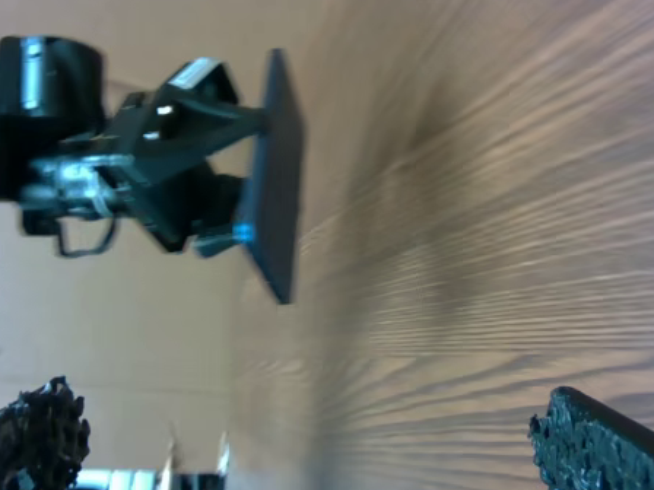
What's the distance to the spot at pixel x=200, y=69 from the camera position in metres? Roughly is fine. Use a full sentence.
The camera sees the spot at pixel x=200, y=69 at a depth of 0.34 m.
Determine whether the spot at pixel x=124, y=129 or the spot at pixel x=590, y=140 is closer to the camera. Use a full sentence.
Of the two, the spot at pixel x=124, y=129 and the spot at pixel x=590, y=140, the one nearest the camera is the spot at pixel x=590, y=140.
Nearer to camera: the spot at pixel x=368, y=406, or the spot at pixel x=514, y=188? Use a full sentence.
The nearer to the camera, of the spot at pixel x=368, y=406 and the spot at pixel x=514, y=188, is the spot at pixel x=514, y=188.
